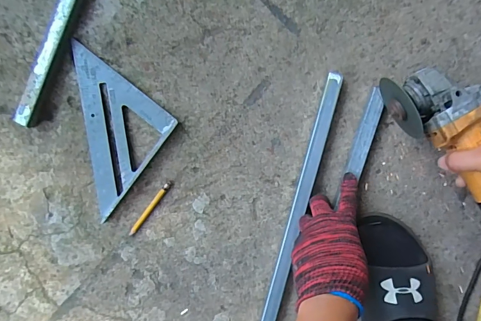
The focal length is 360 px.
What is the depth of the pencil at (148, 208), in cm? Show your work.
Opposite edges: (171, 180), (129, 235)
True size across the view ~ 9.9 cm
Size in pixels = sqrt((171 - 129)**2 + (235 - 180)**2) = 69 px
Depth = focal length * true size / size in pixels = 360 * 9.9 / 69 = 51.7 cm
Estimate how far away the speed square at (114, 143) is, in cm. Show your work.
Opposite edges: (72, 39), (104, 221)
True size across the view ~ 25.4 cm
Size in pixels = sqrt((104 - 72)**2 + (221 - 39)**2) = 185 px
Depth = focal length * true size / size in pixels = 360 * 25.4 / 185 = 49.4 cm
